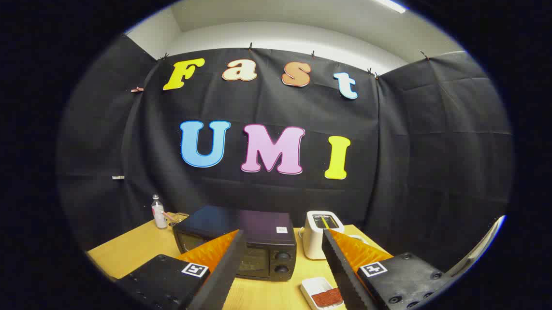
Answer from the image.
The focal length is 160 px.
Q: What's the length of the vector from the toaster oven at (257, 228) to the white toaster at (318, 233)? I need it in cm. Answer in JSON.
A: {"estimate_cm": 21.2}
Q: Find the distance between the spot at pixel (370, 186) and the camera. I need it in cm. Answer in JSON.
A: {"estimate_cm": 97.0}
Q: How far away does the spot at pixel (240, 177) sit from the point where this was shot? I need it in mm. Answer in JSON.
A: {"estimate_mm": 880}
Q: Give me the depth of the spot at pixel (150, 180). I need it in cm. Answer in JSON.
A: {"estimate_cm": 77.2}
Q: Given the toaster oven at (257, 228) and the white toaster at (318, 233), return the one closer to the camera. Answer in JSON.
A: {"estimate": "toaster oven"}
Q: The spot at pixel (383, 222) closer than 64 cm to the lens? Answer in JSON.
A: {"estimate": false}
